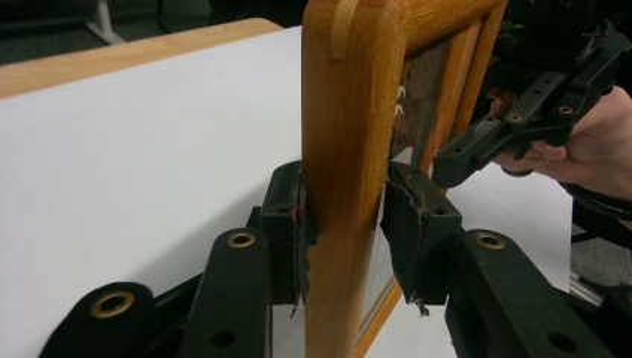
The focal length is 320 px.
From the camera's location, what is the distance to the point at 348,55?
6.9 cm

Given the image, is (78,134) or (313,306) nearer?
(313,306)

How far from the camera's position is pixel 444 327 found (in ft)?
0.770

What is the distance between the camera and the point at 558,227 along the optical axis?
356mm

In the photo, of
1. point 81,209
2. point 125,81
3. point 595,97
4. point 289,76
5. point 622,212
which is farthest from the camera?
point 289,76

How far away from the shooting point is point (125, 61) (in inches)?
15.76

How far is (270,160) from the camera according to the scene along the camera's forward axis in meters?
0.317

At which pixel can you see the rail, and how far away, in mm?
(346, 149), 80 mm

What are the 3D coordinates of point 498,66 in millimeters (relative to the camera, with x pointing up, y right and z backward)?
(73, 118, -207)

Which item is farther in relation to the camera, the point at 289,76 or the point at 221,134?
the point at 289,76

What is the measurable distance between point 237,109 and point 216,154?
0.080 metres

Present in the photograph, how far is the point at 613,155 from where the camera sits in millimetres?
228

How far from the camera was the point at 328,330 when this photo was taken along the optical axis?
4.48 inches

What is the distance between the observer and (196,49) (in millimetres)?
464

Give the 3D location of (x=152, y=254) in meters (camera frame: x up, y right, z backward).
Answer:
(-0.051, -0.112, -0.221)

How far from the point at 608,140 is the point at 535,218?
0.545ft

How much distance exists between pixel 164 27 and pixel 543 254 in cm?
191.9

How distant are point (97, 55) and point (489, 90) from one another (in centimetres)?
43.4
